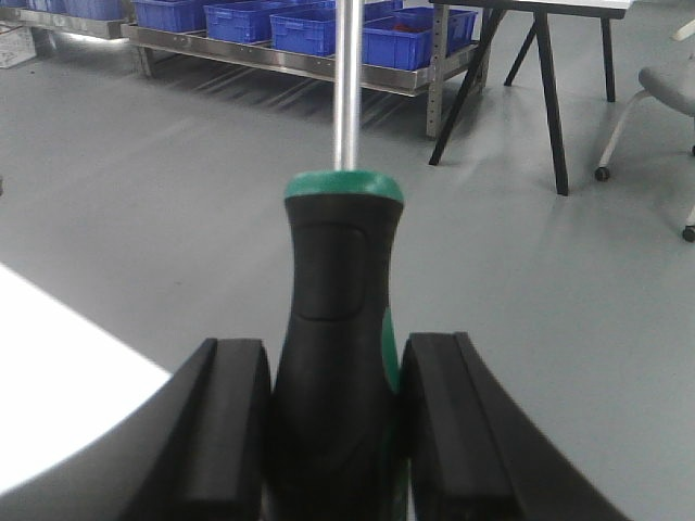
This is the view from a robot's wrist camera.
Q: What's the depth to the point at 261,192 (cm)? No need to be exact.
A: ~224 centimetres
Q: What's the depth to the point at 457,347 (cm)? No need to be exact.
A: ~10 centimetres
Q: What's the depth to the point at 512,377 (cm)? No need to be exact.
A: ~142 centimetres
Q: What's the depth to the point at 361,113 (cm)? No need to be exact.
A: ~280 centimetres
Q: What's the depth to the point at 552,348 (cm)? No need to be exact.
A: ~149 centimetres
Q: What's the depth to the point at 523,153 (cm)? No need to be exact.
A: ~239 centimetres
